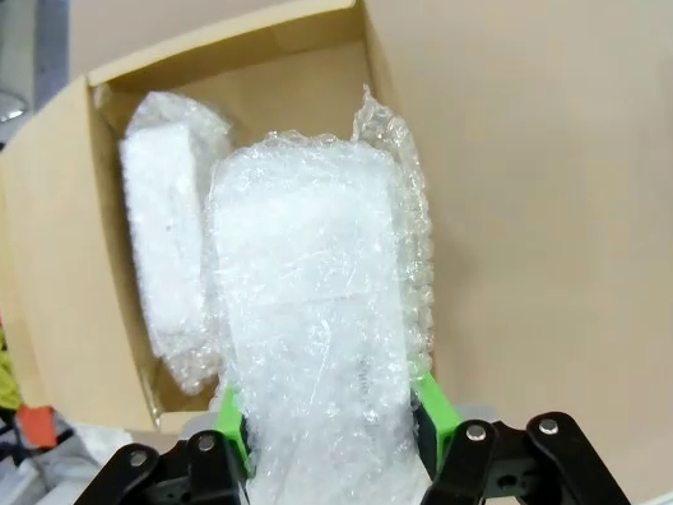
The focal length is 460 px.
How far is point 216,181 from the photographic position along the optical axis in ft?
0.39

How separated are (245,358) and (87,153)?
0.22 m

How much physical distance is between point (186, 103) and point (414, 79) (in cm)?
16.6

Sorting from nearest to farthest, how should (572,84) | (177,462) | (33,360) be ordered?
(177,462) → (572,84) → (33,360)

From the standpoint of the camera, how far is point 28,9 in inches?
50.78

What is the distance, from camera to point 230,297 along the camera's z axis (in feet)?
0.38

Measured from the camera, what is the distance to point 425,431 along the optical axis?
0.12 m

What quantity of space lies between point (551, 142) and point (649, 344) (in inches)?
7.36

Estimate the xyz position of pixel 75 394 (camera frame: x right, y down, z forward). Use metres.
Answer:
(-0.196, 0.108, 0.300)

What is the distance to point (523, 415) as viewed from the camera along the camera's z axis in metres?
0.34

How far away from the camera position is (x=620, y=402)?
1.067 ft

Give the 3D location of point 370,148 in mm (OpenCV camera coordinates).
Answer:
(9, -28, 123)

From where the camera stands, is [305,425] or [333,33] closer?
[305,425]

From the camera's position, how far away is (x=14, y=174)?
32.4 cm

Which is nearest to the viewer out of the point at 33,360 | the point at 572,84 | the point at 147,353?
the point at 147,353

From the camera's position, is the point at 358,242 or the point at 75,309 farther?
the point at 75,309

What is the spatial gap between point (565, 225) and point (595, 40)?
154 mm

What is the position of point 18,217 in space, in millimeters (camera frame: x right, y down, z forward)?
(-266, -29, 323)

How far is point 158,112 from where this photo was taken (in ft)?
0.85

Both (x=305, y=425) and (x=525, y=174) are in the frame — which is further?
(x=525, y=174)

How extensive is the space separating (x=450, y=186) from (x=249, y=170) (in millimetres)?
235

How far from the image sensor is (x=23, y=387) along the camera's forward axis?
345 mm

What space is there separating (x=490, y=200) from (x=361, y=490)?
0.25m
